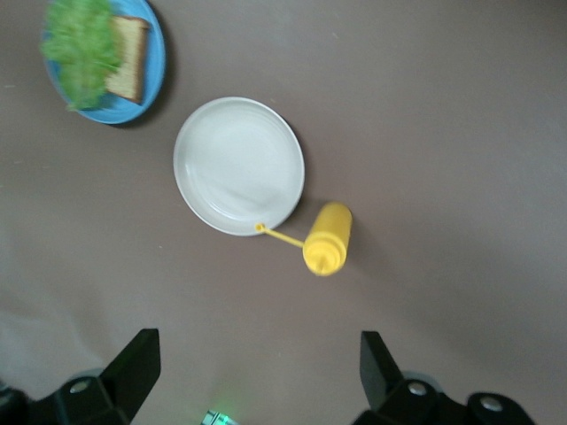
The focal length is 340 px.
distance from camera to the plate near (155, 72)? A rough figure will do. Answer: 49 cm
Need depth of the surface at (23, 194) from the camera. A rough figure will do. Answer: 63 cm
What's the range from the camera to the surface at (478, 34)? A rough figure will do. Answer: 40 cm
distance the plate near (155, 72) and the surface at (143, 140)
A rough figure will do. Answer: 11 cm
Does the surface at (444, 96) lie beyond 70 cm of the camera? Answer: no
